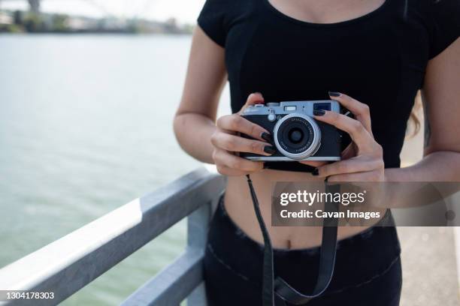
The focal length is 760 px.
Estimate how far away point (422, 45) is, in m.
1.00
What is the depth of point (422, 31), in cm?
100.1
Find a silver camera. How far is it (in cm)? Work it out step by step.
Pixel: (297, 130)
Endpoints: (241, 115), (340, 139)
Size in the image = √((340 − 241)² + (139 − 115)²) = 102 px
Actual size ≈ 12.8 cm
Depth = focal length × actual size / size in the image = 760 × 12.8 / 102 = 95.4 cm
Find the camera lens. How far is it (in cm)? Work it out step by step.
Pixel: (297, 136)
Endpoints: (276, 122), (316, 149)
Size in the image = √((316 − 276)² + (149 − 122)²) = 48 px
Actual size ≈ 6.0 cm
Depth = focal length × actual size / size in the image = 760 × 6.0 / 48 = 95.0 cm
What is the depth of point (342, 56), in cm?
101.7
